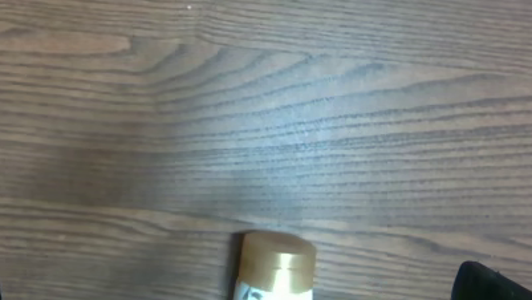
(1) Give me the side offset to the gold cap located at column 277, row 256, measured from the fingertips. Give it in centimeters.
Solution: For the gold cap located at column 277, row 256: 3.6 centimeters right.
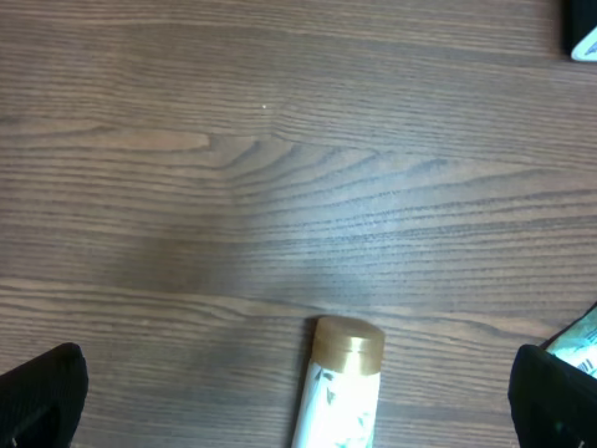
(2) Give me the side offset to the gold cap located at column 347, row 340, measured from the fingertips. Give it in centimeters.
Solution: For the gold cap located at column 347, row 340: 3.6 centimeters right.
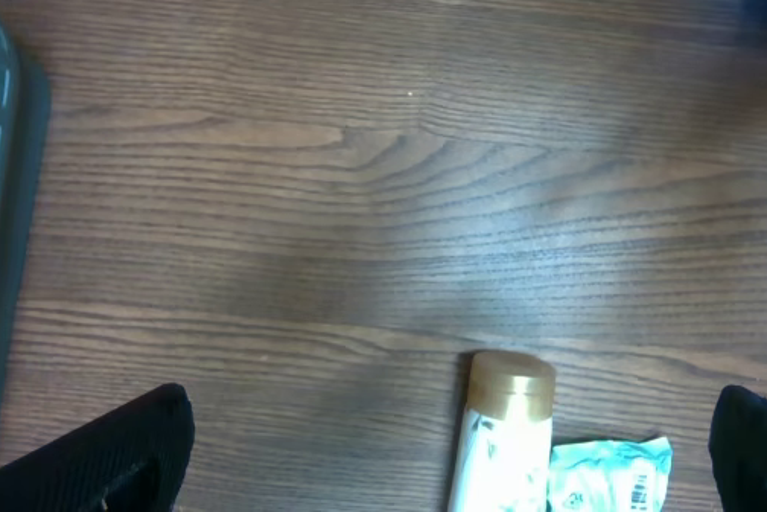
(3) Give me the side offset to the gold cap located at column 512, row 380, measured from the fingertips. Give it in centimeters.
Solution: For the gold cap located at column 512, row 380: 3.6 centimeters right.
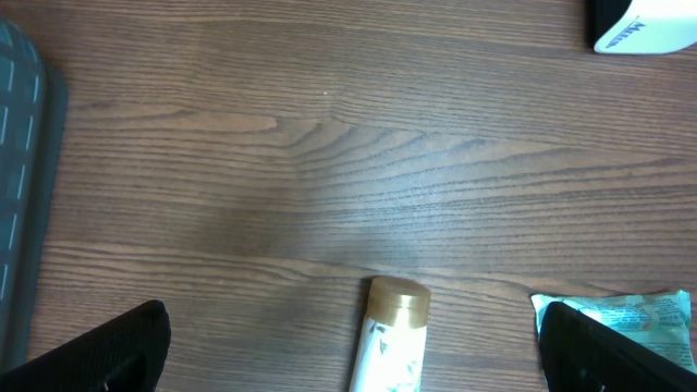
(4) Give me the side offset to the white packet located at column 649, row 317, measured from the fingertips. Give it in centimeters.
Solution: For the white packet located at column 649, row 317: 26.7 centimeters right.
